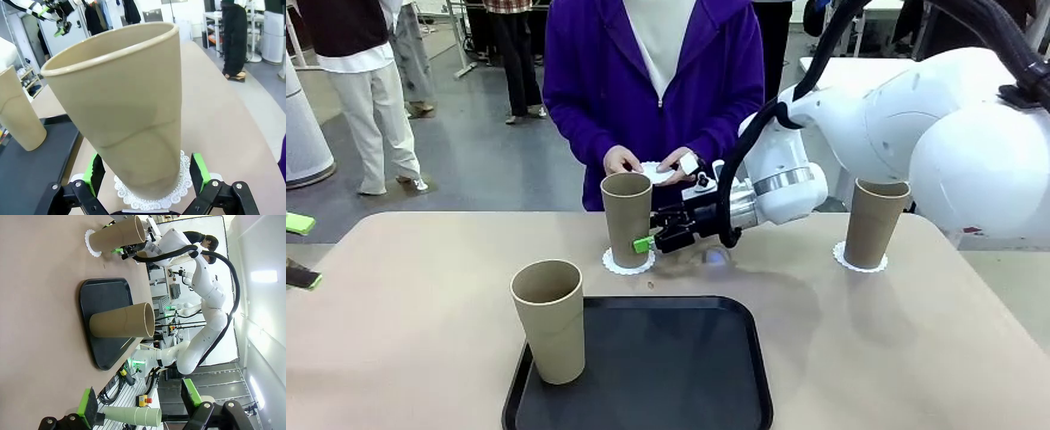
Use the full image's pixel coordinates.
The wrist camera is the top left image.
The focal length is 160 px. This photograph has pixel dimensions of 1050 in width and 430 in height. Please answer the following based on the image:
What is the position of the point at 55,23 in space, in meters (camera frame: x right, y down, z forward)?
(-2.186, -2.129, 3.105)

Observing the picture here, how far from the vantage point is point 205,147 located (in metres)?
0.20

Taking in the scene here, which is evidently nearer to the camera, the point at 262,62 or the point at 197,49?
the point at 197,49

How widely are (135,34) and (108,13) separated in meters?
3.69

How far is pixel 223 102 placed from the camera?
0.848ft

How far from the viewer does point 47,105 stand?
408mm

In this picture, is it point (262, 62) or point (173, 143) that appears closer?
point (173, 143)

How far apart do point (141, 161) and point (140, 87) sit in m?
0.06

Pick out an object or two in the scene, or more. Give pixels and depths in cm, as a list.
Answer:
- cup [129,112]: 7.9 cm

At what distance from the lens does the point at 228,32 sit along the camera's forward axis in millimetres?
1574

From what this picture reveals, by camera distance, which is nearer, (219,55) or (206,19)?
(219,55)

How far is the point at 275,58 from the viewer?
1880 mm

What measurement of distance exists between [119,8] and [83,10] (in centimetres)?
84.6

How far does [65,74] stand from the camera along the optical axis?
6.5cm

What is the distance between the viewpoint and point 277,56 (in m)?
1.83

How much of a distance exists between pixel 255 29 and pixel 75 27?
12.165 feet

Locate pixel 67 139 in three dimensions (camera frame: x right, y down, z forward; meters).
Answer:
(-0.139, 0.050, 0.265)

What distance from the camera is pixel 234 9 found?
130.3 centimetres
